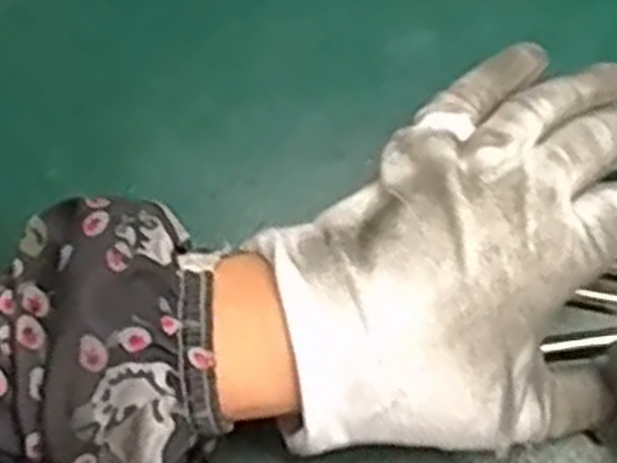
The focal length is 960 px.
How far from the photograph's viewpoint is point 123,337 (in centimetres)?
25.4

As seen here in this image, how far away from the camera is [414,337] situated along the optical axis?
26.3 centimetres

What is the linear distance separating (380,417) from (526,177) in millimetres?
81

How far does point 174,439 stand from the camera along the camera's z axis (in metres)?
0.27

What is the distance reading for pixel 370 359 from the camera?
262 mm

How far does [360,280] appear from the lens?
26.9 cm

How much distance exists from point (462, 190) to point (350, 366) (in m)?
0.06

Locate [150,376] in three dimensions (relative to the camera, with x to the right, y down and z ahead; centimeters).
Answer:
(-3.9, 3.6, 25.6)

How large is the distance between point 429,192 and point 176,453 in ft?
0.33

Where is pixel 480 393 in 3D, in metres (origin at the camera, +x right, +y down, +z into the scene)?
(0.048, 0.045, 0.267)

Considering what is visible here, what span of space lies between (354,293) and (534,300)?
5.1 cm

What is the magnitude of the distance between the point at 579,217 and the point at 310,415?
0.09m

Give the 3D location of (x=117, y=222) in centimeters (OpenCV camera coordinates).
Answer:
(-5.1, -0.3, 27.3)

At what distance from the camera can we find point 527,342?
0.27m

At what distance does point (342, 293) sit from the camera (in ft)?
0.88

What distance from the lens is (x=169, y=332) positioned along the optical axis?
0.855 ft

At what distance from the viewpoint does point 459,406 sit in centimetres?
26.7
